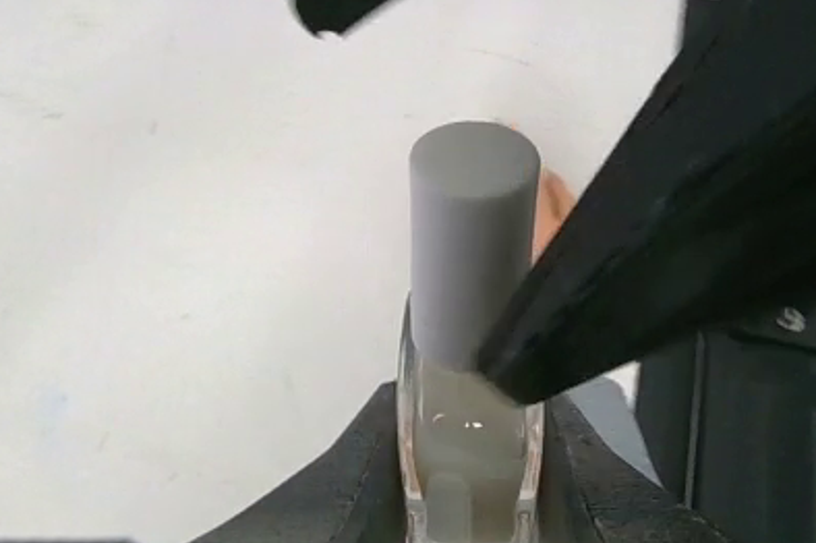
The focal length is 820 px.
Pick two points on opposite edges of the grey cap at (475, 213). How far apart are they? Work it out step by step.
Actual size ≈ 3.0 cm
Opposite edges: (475, 123), (475, 351)
Apparent size = 351 − 123 = 228 px
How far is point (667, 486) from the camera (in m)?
0.43
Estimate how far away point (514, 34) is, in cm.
63.3
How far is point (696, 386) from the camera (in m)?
0.46
